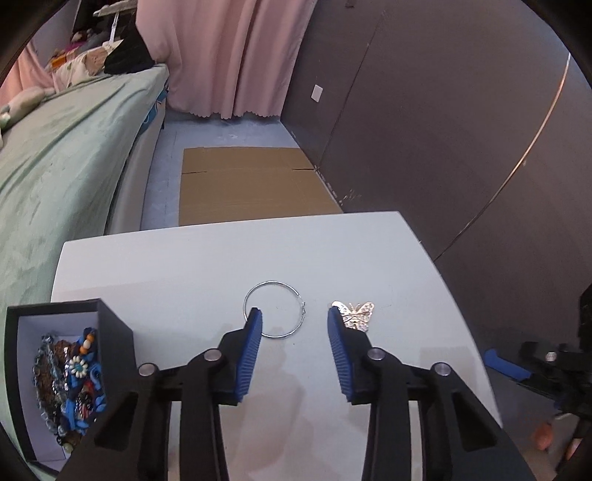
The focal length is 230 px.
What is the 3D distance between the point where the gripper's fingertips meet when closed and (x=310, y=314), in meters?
0.06

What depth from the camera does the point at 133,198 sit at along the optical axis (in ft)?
1.60

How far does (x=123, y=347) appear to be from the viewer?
10.5cm

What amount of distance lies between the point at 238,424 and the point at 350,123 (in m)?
1.02

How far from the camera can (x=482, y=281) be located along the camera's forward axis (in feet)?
1.47

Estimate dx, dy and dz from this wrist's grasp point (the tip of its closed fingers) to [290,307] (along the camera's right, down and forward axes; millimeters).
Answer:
(-4, 11, 57)

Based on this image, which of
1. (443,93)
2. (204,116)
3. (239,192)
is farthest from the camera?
(204,116)

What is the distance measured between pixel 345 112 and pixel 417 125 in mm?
398

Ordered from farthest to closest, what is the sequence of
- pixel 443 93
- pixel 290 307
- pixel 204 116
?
pixel 204 116 > pixel 443 93 > pixel 290 307

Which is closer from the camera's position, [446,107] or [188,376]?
[188,376]

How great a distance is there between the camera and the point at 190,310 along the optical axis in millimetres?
162

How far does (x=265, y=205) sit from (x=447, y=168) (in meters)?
0.68

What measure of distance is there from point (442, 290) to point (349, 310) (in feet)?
0.48

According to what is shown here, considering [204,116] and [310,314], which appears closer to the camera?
[310,314]

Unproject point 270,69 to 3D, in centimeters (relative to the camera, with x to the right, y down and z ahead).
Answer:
(-15.5, -111.9, 104.4)

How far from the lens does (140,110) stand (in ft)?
1.57

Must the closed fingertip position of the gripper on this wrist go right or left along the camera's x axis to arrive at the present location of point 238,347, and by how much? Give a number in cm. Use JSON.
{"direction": "left", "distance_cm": 2.2}

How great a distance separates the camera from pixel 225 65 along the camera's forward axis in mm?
933

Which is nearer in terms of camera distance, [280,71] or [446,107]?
[446,107]

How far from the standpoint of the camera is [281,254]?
21.7cm

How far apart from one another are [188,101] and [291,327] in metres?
1.53

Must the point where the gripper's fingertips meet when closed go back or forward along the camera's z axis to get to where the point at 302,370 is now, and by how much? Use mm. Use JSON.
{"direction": "forward", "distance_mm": 27}

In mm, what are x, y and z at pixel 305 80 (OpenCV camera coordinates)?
(60, -1030, 1067)

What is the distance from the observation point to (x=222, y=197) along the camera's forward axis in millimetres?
871

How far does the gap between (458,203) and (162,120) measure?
140.3 cm

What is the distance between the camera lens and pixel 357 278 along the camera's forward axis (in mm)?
223

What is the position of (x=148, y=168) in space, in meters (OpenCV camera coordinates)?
(-0.567, -0.327, 0.700)
